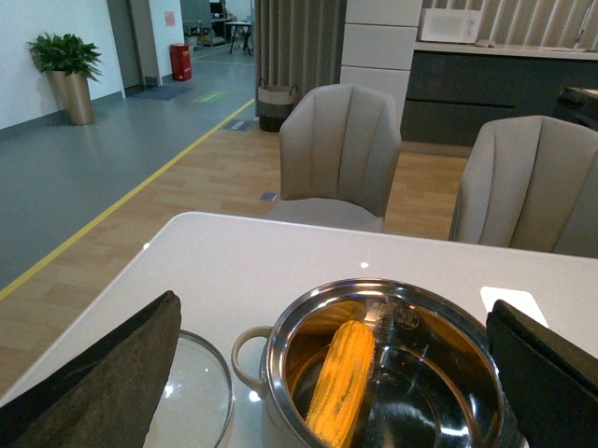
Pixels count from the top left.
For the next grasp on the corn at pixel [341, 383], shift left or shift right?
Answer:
Right!
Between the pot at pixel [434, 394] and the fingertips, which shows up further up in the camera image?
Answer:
The fingertips are further up in the camera image.
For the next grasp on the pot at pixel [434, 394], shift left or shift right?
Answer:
Right!
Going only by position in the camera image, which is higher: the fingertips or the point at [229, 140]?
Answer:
In the camera image, the point at [229, 140] appears higher than the fingertips.
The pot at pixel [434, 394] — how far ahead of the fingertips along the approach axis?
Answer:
0.194 metres from the fingertips.
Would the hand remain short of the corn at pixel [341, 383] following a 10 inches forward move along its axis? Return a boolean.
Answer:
false
